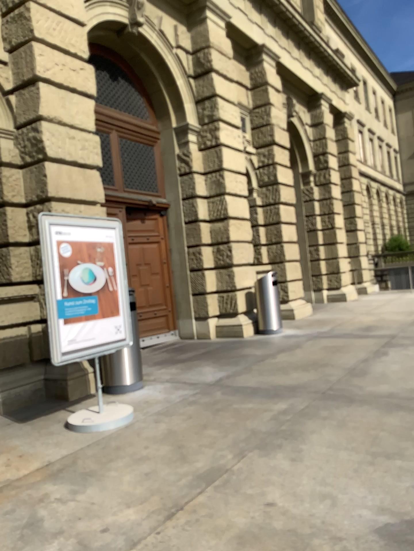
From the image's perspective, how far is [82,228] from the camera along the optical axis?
4543 millimetres

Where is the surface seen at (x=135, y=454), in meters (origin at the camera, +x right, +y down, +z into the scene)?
(-0.55, 1.45, 3.56)

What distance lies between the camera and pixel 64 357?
4.28 m

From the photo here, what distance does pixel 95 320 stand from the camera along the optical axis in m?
4.62

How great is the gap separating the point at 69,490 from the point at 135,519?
68 cm

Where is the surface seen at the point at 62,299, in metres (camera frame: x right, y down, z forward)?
(-1.37, 0.28, 4.32)

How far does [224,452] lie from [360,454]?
971mm

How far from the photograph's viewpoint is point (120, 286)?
195 inches

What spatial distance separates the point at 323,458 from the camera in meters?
3.12

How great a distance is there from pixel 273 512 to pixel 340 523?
36 centimetres

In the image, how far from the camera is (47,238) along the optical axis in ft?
13.7

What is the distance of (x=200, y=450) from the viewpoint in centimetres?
350

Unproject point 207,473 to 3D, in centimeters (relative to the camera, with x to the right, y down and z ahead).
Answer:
(1, 139, 307)

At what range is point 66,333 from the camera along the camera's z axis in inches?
169

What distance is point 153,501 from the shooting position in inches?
109
